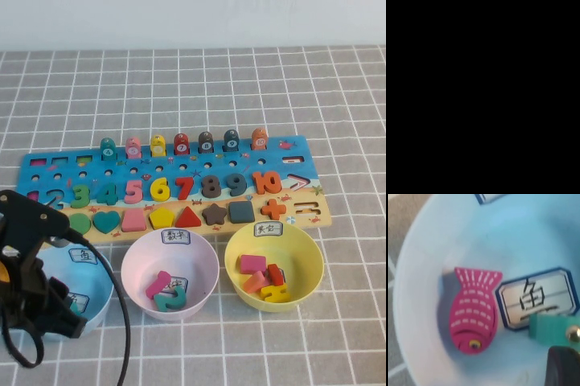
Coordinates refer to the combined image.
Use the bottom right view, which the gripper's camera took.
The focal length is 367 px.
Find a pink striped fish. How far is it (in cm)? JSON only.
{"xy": [473, 311], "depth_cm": 16.8}
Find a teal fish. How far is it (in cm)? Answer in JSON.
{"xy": [562, 330], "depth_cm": 15.8}
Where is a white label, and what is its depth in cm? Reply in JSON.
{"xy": [538, 299], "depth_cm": 17.9}
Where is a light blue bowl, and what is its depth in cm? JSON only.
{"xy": [418, 349], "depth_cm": 14.6}
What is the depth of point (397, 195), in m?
0.189
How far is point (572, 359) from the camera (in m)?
0.104
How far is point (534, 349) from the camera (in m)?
0.179
